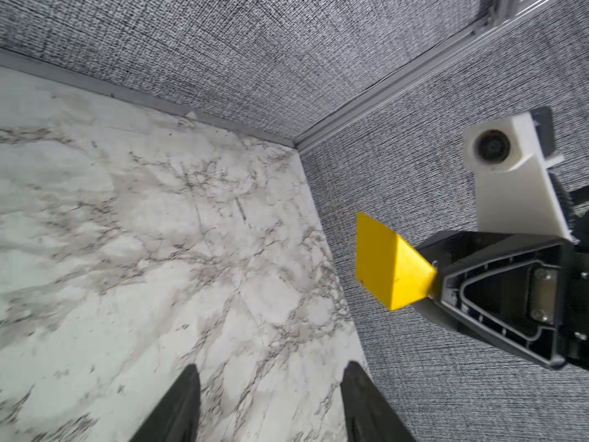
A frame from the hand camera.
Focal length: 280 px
How should I move — left/right, up/down — so the gripper aims at the yellow block?

59 mm right / 11 mm up

How far does the hand need to go straight ahead to be even with the yellow block?

43 mm

